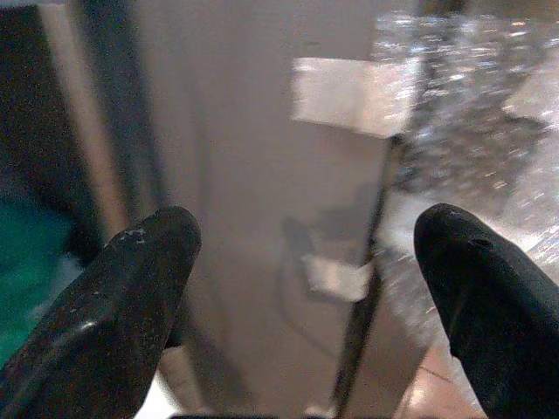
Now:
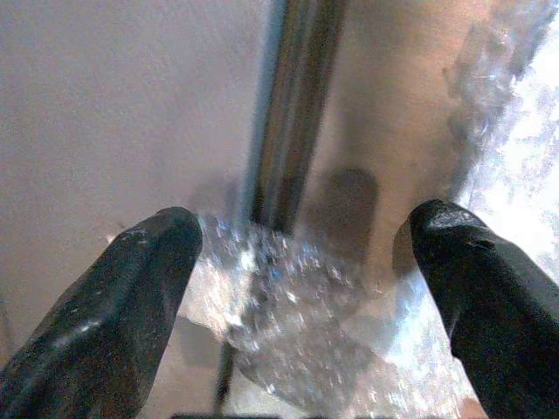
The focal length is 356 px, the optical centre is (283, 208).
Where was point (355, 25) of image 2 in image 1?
out of view
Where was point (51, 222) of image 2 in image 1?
[260, 48]
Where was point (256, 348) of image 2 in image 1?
[424, 133]
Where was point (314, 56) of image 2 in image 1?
out of view
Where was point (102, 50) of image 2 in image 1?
out of view
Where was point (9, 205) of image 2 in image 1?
[231, 40]
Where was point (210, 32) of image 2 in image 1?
out of view
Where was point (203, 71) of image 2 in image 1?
out of view
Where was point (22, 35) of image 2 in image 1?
out of view
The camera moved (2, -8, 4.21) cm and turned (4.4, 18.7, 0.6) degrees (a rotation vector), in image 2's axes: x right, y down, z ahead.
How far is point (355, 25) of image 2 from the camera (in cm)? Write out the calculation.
Same point in image 1: out of view, so can't triangulate
Estimated depth ~ 9.0 cm
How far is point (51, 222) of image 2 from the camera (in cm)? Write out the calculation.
Same point in image 1: (260, 48)
Lens distortion: small
Without the rotation = (260, 48) rotated by (-4.4, -18.7, -0.6) degrees = (137, 70)
Shift in y = 70 - 222 = -152 px
Pixels from centre = 70 - 208 = -138 px
Depth = (focal length * move down - pixels from centre * move ahead) / shift = (356 * (-8) - (-138) * 4.21) / (-152) = (-2848 - (-580.98)) / (-152) = -2267.02 / (-152) = 14.9 cm
